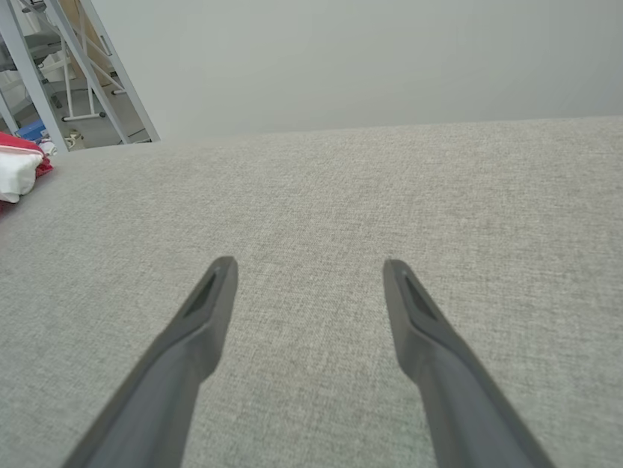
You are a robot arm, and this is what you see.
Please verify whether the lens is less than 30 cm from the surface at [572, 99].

Nope.

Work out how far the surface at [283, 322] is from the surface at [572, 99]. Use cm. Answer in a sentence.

That's roughly 47.9 cm.

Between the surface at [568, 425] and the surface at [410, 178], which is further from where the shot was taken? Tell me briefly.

The surface at [410, 178].

